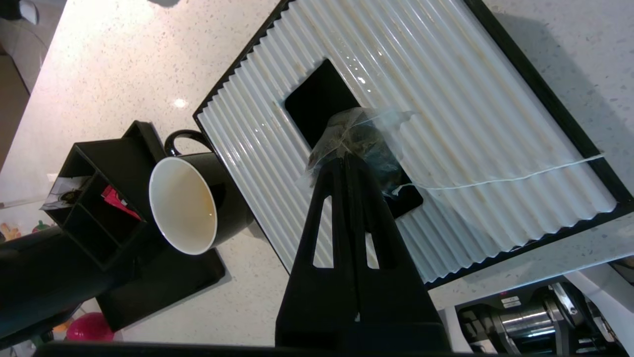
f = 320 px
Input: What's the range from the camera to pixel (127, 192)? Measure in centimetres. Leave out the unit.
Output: 37.3
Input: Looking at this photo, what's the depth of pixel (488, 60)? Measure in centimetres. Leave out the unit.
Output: 9.9
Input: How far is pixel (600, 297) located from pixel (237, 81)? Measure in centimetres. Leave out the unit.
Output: 95.6
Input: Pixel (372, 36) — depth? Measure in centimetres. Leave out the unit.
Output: 11.5
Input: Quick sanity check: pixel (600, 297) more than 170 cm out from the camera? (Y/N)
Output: N
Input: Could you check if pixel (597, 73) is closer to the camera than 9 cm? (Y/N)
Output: N
